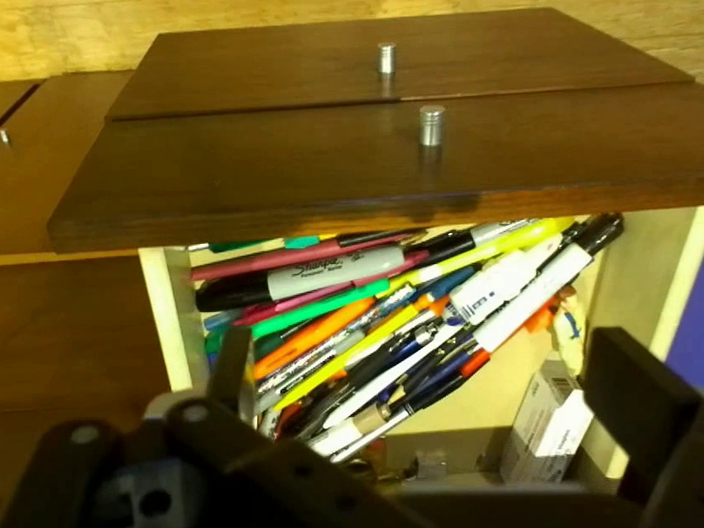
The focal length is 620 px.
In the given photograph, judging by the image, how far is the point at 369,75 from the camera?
1.343 feet

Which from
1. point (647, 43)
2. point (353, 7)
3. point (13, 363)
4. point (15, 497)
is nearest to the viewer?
point (15, 497)

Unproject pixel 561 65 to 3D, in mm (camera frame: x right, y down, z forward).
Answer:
(136, -130, 421)

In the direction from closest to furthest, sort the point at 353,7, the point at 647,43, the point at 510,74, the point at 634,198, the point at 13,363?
the point at 634,198
the point at 510,74
the point at 13,363
the point at 353,7
the point at 647,43

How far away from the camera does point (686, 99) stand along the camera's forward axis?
0.36 metres

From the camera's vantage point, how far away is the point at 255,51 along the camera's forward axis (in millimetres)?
474

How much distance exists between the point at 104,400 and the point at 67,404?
2.8 centimetres

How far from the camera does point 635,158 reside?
11.50 inches

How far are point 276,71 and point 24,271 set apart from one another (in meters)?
0.38

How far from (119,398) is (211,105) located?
0.812 ft

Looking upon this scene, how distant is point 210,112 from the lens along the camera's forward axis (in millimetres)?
358

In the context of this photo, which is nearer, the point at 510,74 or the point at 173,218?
the point at 173,218

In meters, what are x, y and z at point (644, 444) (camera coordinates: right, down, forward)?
(0.063, 0.039, 0.137)

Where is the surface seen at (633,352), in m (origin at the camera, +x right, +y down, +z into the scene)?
(0.063, 0.020, 0.144)

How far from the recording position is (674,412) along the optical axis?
0.13 metres

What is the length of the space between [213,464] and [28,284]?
1.957 feet

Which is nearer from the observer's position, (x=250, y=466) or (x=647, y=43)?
(x=250, y=466)

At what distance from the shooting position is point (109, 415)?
45.8 cm

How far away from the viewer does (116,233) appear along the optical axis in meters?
0.25

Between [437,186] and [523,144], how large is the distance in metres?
0.07

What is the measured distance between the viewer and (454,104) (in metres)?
0.36

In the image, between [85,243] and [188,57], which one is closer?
[85,243]

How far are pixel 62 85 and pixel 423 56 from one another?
39.46 inches
